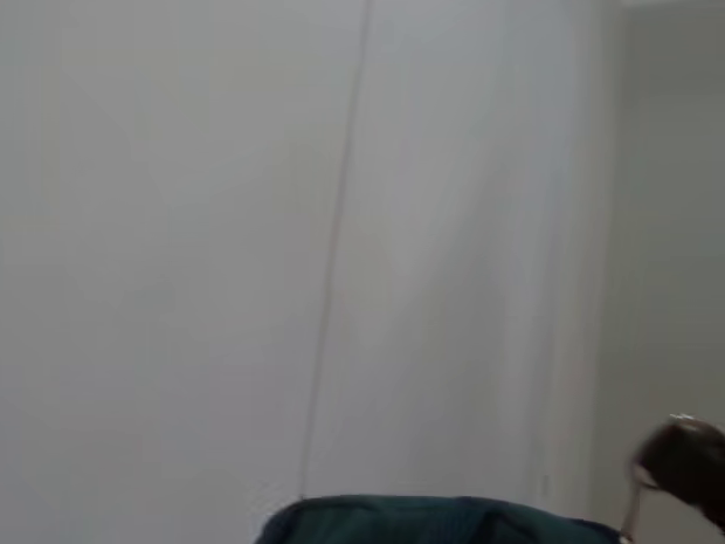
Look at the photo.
Query: The point at <363, 344> is how far from the camera? Reply in plain English.
Result: The point at <363, 344> sits 68.1 centimetres from the camera.
Query: What's the range from the camera to the point at <254, 64>? Reply in plain English.
Result: The camera is separated from the point at <254, 64> by 53.9 centimetres.
Query: Which is the more distant of the point at <92, 281> and the point at <538, 442>? Reply in plain English.
Result: Of the point at <92, 281> and the point at <538, 442>, the more remote from the camera is the point at <538, 442>.
